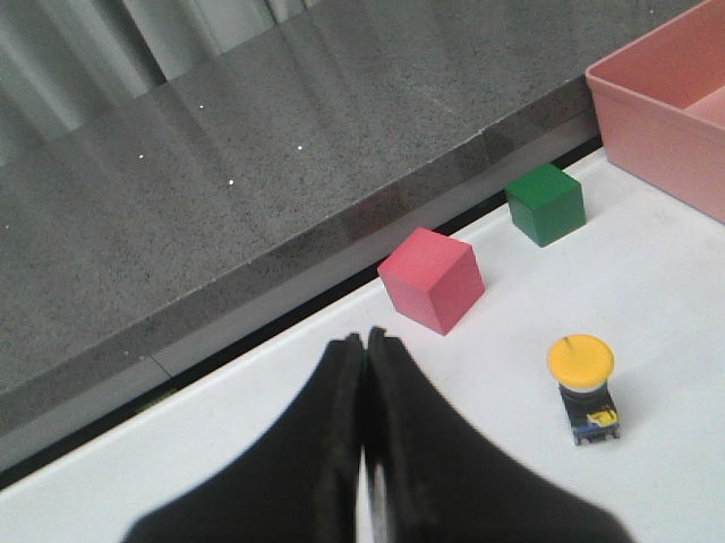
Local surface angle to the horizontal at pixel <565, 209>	90 degrees
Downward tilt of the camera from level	41 degrees
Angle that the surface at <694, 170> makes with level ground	84 degrees
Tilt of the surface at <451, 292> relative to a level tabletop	90 degrees
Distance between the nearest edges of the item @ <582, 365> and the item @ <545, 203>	16.1 centimetres
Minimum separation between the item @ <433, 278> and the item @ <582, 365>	11.7 centimetres
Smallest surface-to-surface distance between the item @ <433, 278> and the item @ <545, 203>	6.3 centimetres
